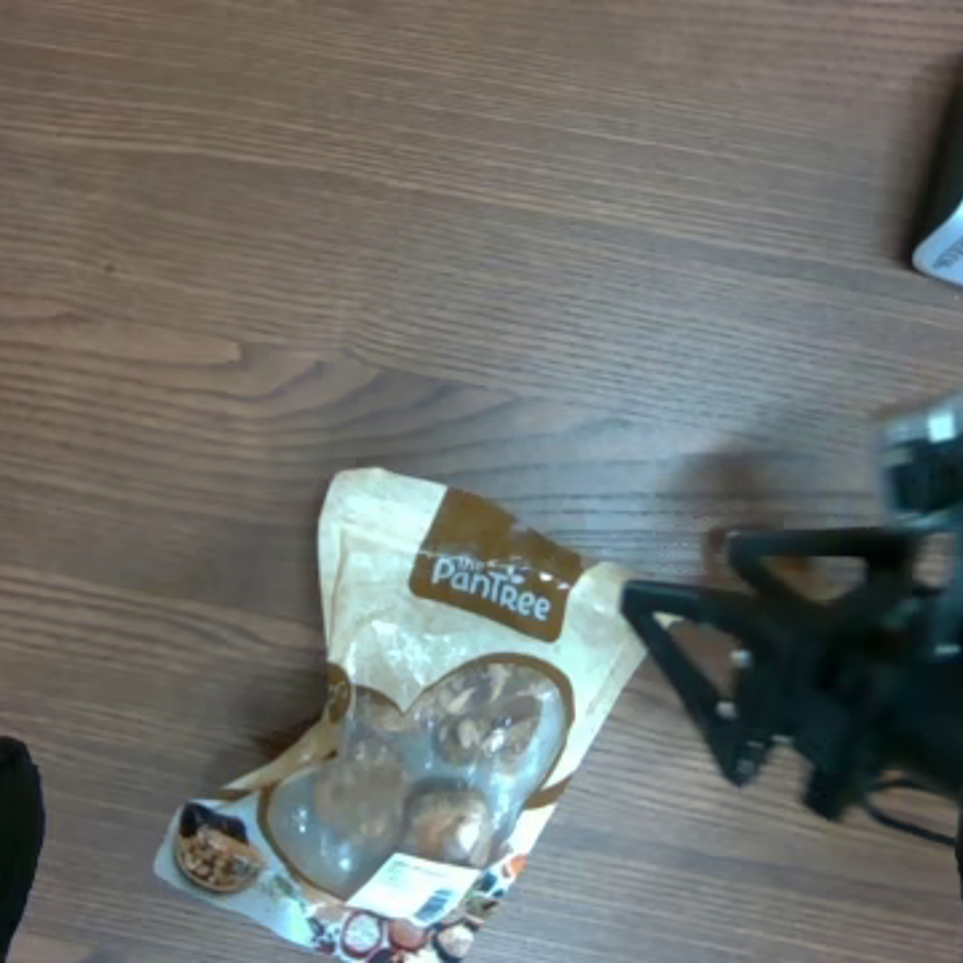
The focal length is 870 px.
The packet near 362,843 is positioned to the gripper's left.
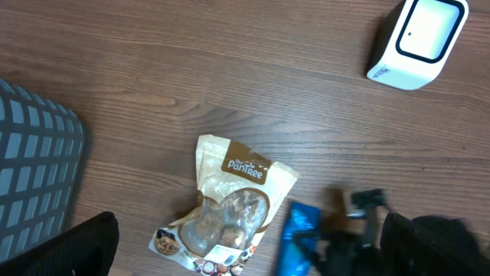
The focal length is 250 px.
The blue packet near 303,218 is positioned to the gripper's right.
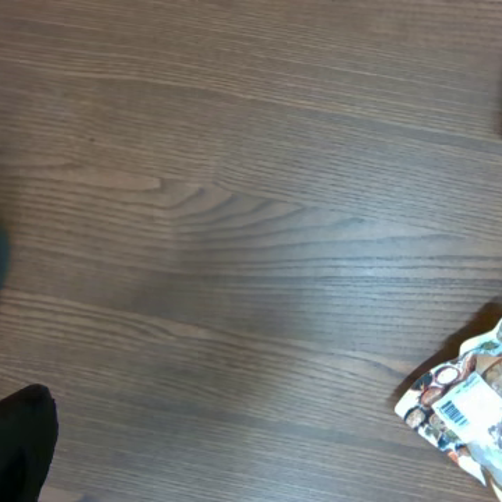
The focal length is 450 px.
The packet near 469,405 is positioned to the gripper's right.
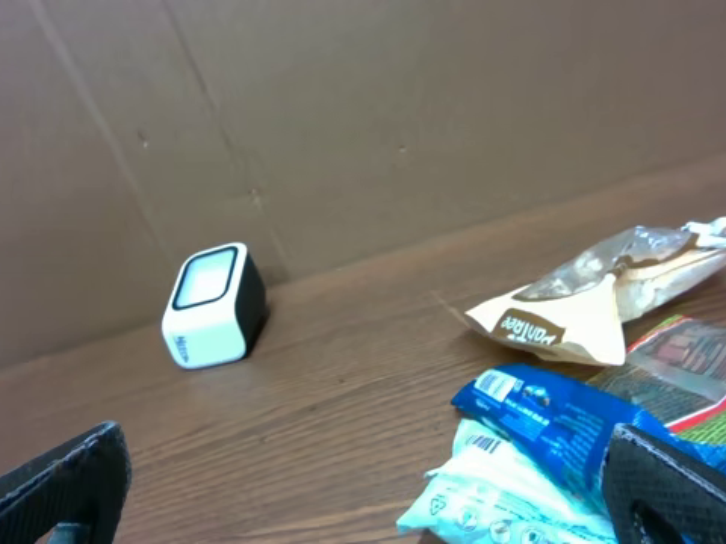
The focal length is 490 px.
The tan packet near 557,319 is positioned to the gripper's right.
